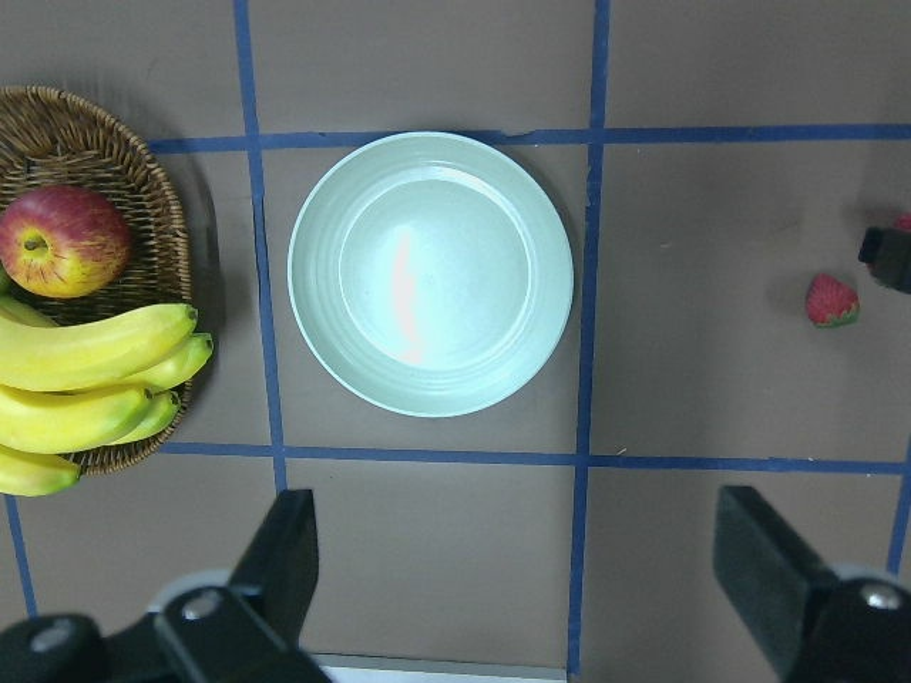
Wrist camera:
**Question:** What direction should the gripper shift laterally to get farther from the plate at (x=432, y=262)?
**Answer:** right

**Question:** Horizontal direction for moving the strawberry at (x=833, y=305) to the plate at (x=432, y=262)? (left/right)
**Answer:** left

